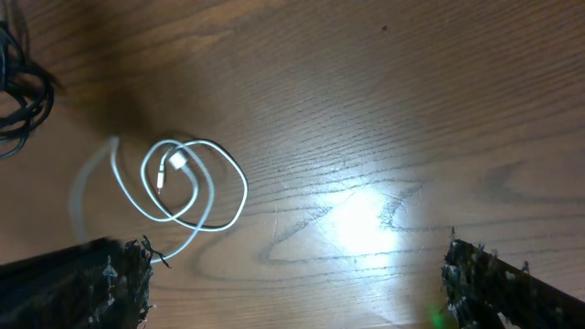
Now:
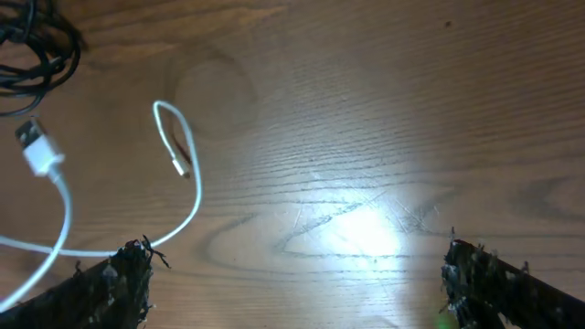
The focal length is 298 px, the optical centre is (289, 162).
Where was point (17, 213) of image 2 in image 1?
[20, 248]
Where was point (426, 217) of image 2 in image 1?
[395, 213]
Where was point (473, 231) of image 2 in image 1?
[444, 223]
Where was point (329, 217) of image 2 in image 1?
[304, 222]
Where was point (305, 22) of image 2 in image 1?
[252, 42]
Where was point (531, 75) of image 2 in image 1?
[471, 68]
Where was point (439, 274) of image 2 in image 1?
[418, 267]
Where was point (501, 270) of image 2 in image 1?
on the gripper
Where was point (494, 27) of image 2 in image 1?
[427, 27]
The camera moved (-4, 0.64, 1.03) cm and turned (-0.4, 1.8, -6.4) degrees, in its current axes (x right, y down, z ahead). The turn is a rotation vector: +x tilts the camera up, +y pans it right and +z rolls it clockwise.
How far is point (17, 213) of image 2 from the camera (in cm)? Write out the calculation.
In image 1: (20, 248)
Lens distortion: small
Corrected for the turn = (20, 248) rotated by (0.4, -1.8, 6.4) degrees = (-5, 216)
Disparity in x = -5 - 17 = -22 px
Pixels from centre = -5 - 289 = -294 px
Depth = (focal length × move right - pixels from centre × move ahead) / disparity = (298 × (-4) - (-294) × 1.03) / (-22) = (-1192 - (-302.82)) / (-22) = -889.18 / (-22) = 40.4 cm
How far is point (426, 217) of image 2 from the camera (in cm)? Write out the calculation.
In image 1: (395, 213)
Lens distortion: small
Corrected for the turn = (395, 213) rotated by (0.4, -1.8, 6.4) degrees = (378, 221)
Disparity in x = 378 - 426 = -48 px
Pixels from centre = 378 - 289 = 89 px
Depth = (focal length × move right - pixels from centre × move ahead) / disparity = (298 × (-4) - 89 × 1.03) / (-48) = (-1192 - 91.67) / (-48) = -1283.67 / (-48) = 26.7 cm
